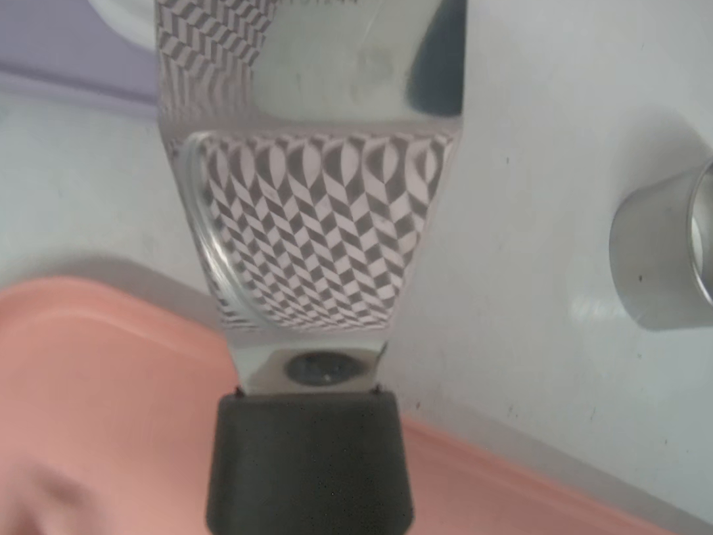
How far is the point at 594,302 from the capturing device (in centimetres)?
23.8

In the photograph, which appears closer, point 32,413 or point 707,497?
point 32,413

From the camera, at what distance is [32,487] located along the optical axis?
11.5cm

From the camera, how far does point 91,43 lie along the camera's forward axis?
0.14 metres

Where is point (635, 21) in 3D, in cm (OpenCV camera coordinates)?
(14.5, -12.1, 28.6)

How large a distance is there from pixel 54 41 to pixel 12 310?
84 mm

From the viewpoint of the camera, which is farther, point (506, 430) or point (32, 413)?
point (506, 430)

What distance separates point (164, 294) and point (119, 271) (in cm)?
1.6

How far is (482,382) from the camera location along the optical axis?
0.20 m

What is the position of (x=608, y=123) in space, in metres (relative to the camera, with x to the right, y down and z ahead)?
(0.125, -0.066, 0.263)

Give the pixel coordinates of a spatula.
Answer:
(309, 89)

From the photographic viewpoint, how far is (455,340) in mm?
198

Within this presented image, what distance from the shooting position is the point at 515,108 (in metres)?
0.24

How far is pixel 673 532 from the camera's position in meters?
0.23

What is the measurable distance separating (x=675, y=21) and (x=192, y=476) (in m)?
0.34

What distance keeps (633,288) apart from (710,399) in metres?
0.08

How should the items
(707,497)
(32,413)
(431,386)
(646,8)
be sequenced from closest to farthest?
(32,413) → (431,386) → (707,497) → (646,8)

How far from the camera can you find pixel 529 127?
0.24m
